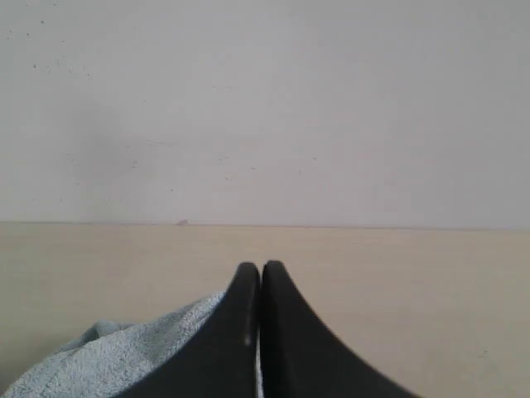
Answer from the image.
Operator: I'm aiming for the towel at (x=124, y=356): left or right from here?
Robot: left
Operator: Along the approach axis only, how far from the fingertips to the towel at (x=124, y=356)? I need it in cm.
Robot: roughly 21.8 centimeters
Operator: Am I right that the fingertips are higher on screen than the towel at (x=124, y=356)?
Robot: yes
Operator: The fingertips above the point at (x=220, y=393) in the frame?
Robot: yes
